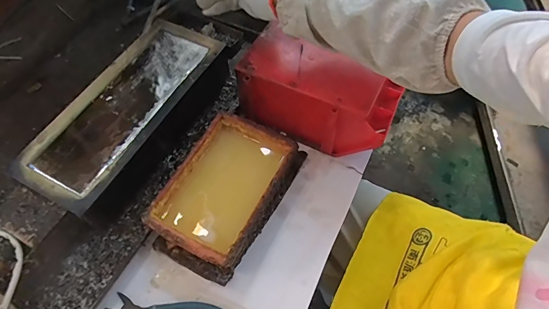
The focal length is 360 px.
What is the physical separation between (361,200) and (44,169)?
50.5 centimetres

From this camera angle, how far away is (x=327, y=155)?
582mm

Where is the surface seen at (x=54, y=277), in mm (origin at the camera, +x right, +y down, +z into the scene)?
(-299, 167, 494)

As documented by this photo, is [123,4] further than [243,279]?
Yes

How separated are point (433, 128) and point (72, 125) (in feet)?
4.79

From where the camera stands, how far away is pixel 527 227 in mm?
1200

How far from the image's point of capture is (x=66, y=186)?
0.47 metres

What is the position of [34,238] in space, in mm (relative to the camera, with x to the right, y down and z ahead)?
(-296, 103, 449)

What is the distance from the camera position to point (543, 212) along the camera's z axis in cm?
119.5

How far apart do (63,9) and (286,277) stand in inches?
30.13

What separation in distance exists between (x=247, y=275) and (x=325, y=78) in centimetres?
29.4

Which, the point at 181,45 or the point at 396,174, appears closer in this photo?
the point at 181,45

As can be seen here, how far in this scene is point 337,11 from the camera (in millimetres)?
410

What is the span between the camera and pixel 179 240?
45.3 centimetres

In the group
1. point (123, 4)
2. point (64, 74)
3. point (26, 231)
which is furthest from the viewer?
point (123, 4)

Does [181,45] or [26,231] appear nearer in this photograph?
[26,231]

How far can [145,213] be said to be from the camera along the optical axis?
0.47 m

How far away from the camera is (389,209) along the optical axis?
0.62 m

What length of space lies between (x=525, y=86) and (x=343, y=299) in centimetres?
37.2

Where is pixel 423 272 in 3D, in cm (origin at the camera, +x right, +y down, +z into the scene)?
(20.3, 16.1, 49.7)

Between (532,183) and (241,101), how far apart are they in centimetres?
114.2

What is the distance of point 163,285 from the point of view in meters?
0.49

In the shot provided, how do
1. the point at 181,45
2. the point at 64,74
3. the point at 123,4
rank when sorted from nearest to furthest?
1. the point at 181,45
2. the point at 64,74
3. the point at 123,4
